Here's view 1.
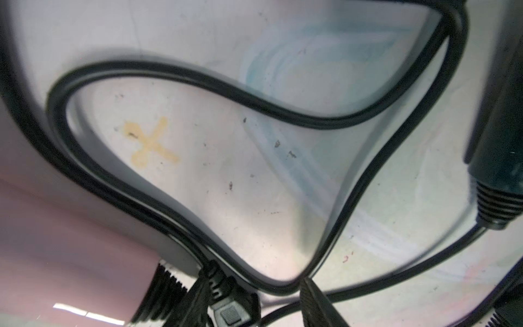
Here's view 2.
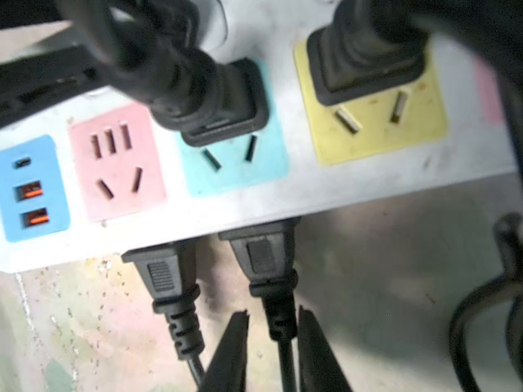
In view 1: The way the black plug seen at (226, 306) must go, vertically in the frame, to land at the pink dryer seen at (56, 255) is up.
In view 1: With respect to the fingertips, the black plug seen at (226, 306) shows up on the left side of the frame.
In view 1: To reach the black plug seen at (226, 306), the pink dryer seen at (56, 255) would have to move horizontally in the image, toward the right.
